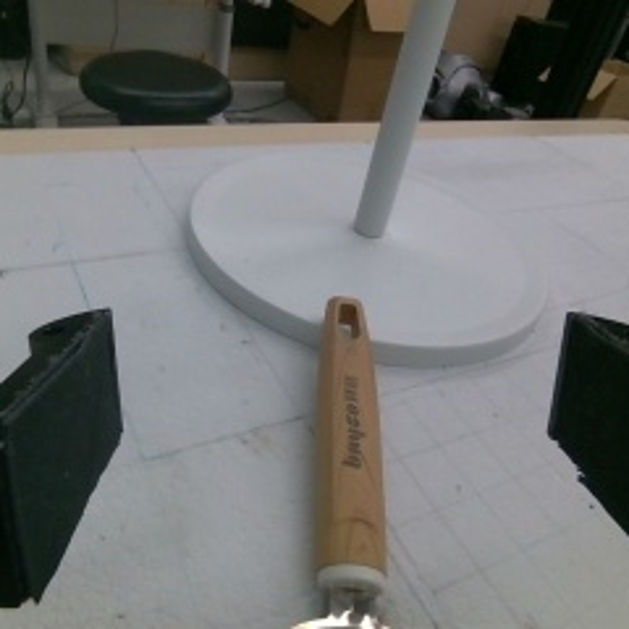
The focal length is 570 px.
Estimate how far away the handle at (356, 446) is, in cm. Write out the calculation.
Actual span ≈ 2.0 cm
Edges: (318, 446), (378, 446)
Apparent span = 378 − 318 = 60 px
Distance from the camera = focal length × actual span / apparent span = 570 × 2.0 / 60 = 19.0 cm
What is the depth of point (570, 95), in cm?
134.6
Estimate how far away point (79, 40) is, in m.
1.76
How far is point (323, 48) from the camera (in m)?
2.24
